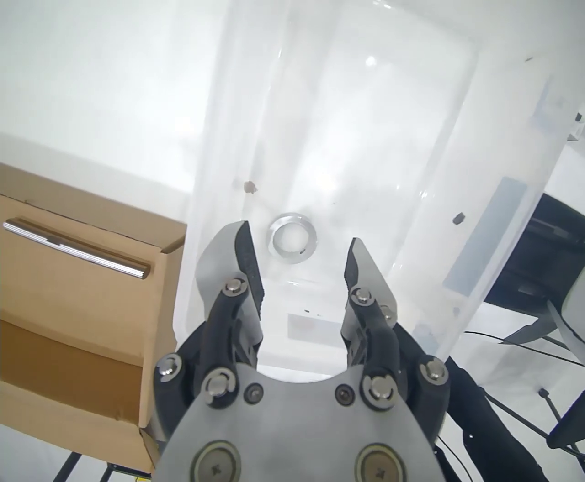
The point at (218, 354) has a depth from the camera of 68 millimetres.
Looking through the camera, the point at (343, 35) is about 169 millimetres away.
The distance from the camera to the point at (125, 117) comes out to 183 millimetres.
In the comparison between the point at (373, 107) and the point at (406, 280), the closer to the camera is the point at (373, 107).
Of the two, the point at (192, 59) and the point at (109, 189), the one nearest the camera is the point at (192, 59).
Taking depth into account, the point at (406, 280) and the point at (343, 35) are 242 millimetres apart.
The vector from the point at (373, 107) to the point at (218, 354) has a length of 219 millimetres.
